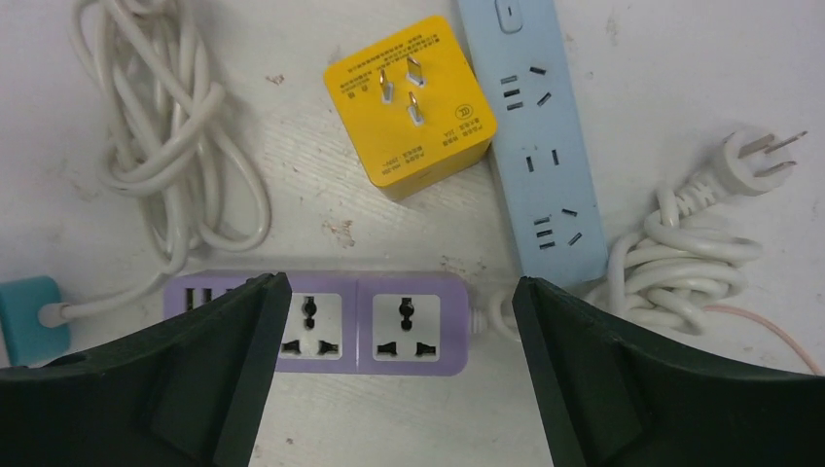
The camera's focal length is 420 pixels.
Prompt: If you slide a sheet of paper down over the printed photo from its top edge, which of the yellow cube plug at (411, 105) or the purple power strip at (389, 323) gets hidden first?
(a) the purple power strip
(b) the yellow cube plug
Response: b

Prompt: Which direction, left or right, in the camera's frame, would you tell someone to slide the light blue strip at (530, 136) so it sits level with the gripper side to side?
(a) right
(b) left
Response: b

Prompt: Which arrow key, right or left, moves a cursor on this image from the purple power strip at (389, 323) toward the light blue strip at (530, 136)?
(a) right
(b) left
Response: a

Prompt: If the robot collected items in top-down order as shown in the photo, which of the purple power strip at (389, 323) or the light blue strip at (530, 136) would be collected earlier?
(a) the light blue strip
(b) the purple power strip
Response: a

